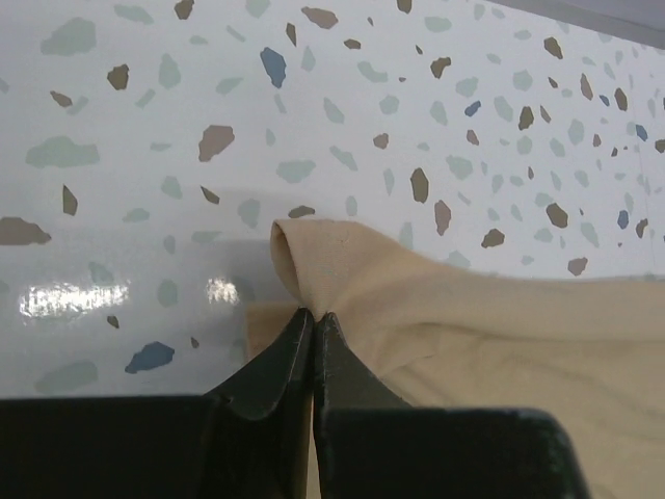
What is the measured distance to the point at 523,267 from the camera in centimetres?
26.1

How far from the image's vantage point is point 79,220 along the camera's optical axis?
0.17m

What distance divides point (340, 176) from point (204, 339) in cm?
10.7

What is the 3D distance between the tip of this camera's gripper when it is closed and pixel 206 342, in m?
0.06

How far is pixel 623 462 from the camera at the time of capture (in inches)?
10.74

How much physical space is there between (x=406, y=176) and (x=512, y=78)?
11.8cm

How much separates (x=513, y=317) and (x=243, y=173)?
0.18 m

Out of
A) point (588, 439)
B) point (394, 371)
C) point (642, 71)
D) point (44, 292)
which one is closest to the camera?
point (44, 292)

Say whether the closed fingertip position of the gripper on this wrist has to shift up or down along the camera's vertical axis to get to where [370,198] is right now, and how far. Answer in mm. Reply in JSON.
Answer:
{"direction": "up", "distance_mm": 55}

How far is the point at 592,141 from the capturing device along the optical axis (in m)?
0.30

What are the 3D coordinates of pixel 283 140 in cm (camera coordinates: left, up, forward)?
(2.9, 5.8, 20.8)

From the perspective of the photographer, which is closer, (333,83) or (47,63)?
(47,63)

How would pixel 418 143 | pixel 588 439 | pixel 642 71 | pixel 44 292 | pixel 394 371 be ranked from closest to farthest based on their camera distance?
pixel 44 292 → pixel 394 371 → pixel 418 143 → pixel 588 439 → pixel 642 71

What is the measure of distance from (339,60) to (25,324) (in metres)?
0.20

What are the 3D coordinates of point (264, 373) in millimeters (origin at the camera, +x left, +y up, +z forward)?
(16, -26, 87)

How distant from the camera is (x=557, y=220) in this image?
0.28 m

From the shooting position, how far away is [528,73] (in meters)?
0.28

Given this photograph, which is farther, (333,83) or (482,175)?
(482,175)

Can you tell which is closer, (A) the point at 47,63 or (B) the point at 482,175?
(A) the point at 47,63

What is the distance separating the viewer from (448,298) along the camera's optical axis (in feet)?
0.74

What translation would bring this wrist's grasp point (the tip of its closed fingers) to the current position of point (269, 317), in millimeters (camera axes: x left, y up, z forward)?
(25, -6, 44)

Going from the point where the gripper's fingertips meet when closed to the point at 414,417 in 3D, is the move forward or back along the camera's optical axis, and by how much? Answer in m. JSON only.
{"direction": "back", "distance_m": 0.116}

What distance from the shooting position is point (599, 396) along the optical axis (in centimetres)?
27.1

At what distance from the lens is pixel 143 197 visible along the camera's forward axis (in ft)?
0.59

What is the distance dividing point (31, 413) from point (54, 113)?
0.599 feet

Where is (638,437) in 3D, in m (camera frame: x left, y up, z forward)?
(-0.209, -0.129, 0.280)

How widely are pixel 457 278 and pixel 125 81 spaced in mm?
197
